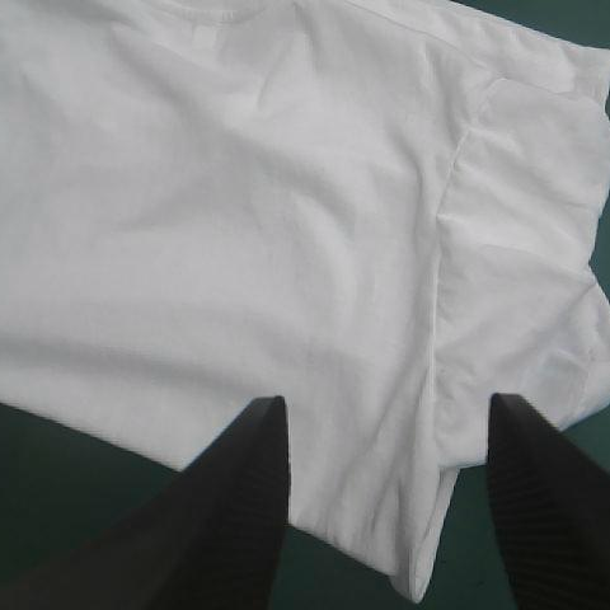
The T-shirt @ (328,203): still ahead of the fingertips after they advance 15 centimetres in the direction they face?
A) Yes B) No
A
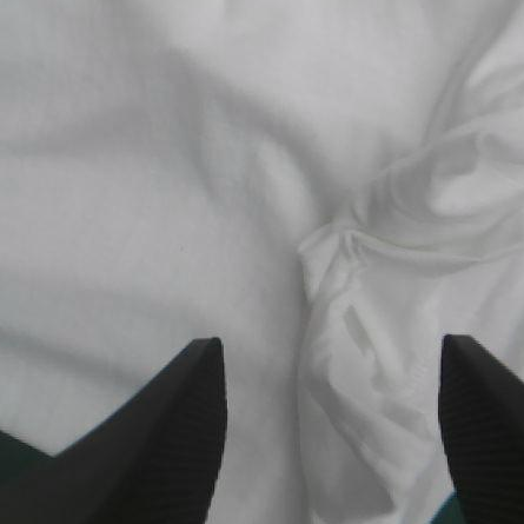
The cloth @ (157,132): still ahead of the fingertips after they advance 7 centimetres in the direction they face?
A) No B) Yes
B
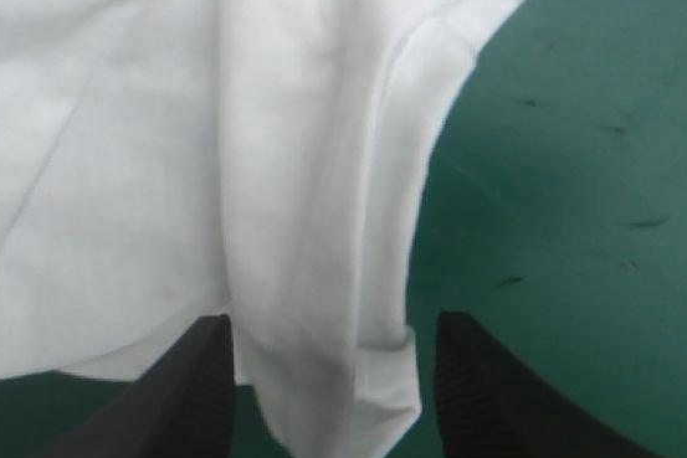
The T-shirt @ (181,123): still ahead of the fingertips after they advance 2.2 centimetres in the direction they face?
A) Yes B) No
A
